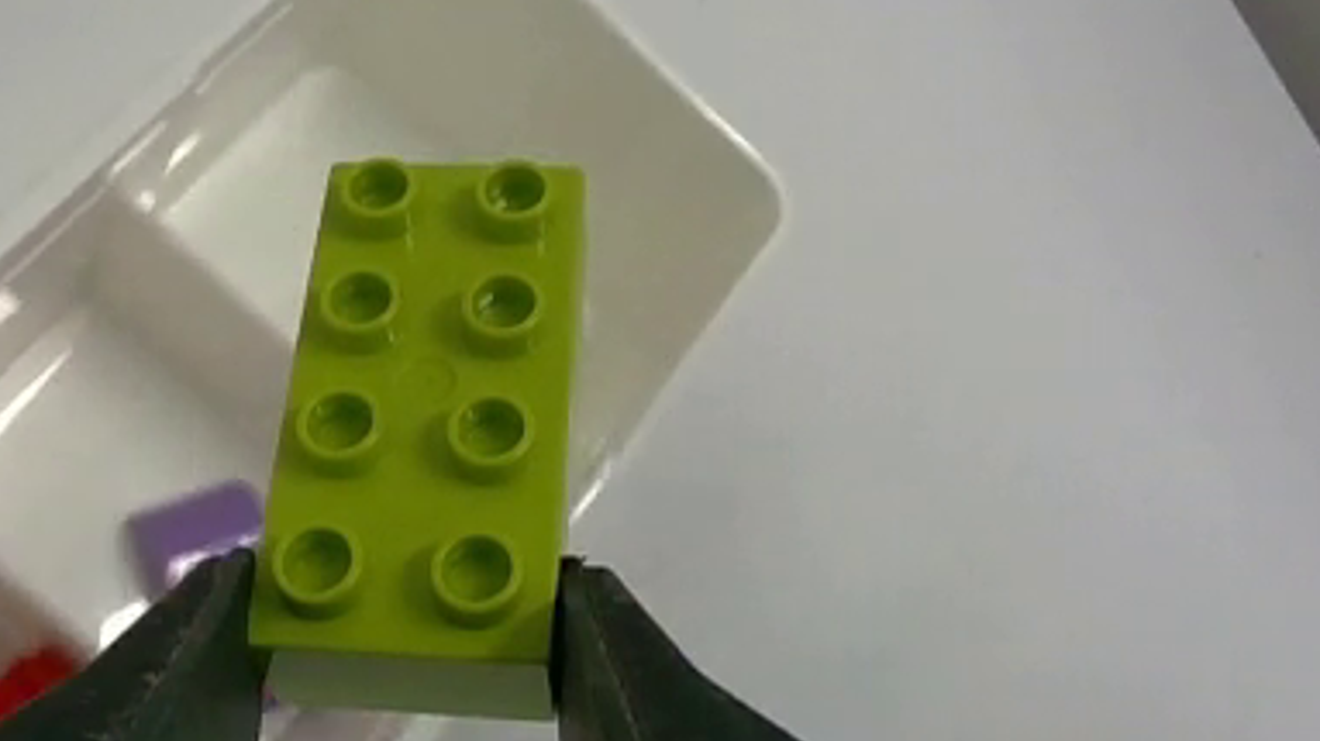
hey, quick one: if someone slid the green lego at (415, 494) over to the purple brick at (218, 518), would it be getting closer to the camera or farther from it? farther
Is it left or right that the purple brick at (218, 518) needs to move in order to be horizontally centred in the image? right
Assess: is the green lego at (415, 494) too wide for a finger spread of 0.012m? yes
